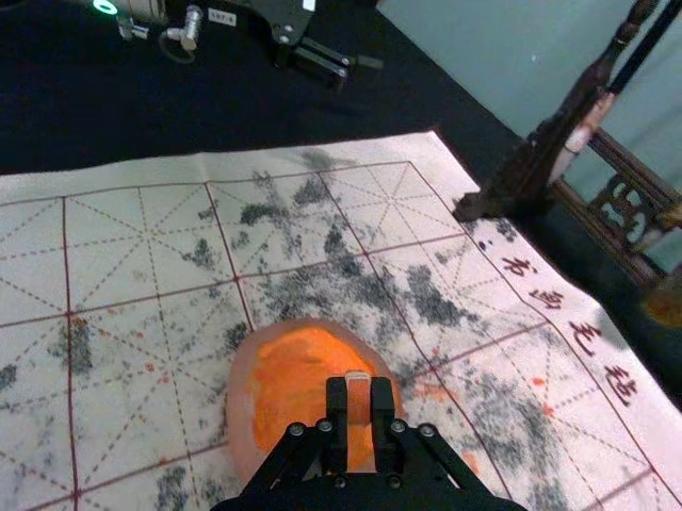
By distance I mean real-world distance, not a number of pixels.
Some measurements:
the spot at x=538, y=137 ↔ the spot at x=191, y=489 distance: 32 cm
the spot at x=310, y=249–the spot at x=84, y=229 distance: 15 cm
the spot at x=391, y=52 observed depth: 57 cm
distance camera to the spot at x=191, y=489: 20 cm
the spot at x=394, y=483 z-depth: 10 cm
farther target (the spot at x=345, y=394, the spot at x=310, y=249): the spot at x=310, y=249
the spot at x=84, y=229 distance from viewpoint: 28 cm
